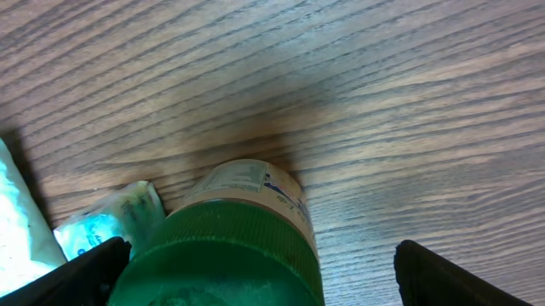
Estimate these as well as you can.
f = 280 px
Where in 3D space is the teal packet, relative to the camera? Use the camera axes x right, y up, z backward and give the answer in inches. (-2.6, -1.2, -4.9)
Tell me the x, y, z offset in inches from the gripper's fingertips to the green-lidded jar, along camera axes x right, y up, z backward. (-0.4, 0.3, 1.0)
